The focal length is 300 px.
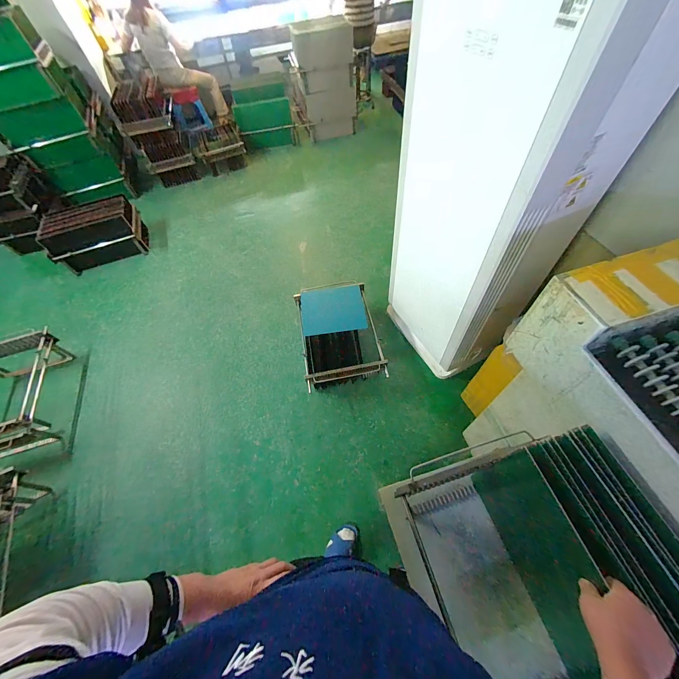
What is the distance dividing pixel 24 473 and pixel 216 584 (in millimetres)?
1659

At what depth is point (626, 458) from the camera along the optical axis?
1.889 feet

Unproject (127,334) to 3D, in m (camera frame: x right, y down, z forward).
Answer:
(-1.422, -0.031, 2.001)

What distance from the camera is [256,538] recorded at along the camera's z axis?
1359mm

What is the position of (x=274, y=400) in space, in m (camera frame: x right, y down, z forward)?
(-0.366, 0.346, 1.691)

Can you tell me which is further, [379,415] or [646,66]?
[379,415]

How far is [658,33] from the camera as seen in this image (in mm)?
555

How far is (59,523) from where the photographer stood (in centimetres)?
140.3

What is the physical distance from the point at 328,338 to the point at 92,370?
1536mm

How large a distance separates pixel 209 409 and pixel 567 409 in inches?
64.60

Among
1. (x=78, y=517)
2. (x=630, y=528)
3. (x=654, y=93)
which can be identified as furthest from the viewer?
(x=78, y=517)

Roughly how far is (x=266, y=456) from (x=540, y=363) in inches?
51.02

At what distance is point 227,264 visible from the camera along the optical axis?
7.664 feet

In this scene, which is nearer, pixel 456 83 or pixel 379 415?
pixel 456 83

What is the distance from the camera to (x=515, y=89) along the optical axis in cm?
70.8

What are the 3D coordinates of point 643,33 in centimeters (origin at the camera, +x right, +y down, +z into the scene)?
(55.2, -55.6, 54.3)

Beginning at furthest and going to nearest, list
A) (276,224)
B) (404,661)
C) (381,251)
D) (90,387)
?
(276,224) → (381,251) → (90,387) → (404,661)

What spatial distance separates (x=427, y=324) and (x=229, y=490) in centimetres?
132.4

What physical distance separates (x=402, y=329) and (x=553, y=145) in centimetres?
122.7

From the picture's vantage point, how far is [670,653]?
0.411m

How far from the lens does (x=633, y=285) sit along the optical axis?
60.5 centimetres

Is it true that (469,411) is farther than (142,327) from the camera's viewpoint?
No

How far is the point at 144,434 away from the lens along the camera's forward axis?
65.47 inches
